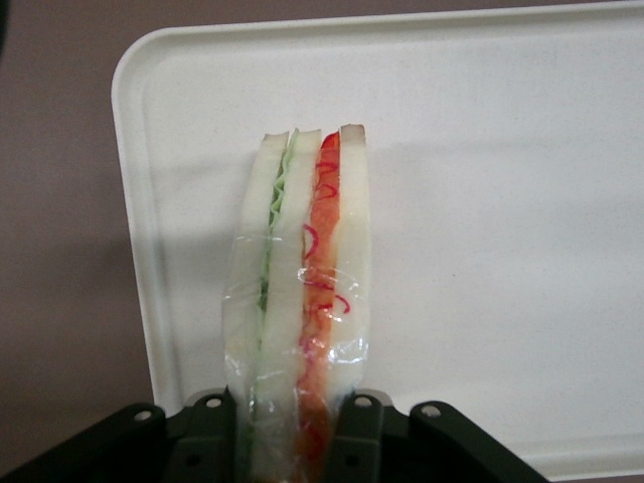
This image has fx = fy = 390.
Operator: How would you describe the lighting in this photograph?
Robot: The lighting is rather dim, with soft shadows across the scene.
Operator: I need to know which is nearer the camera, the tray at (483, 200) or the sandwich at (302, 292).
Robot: sandwich
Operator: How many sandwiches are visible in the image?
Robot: There is one sandwich visible.
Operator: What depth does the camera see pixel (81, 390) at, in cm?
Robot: 23
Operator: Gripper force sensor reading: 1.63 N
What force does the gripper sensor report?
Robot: 1.63 N
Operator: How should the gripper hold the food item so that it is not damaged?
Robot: Gently, without squeezing it.
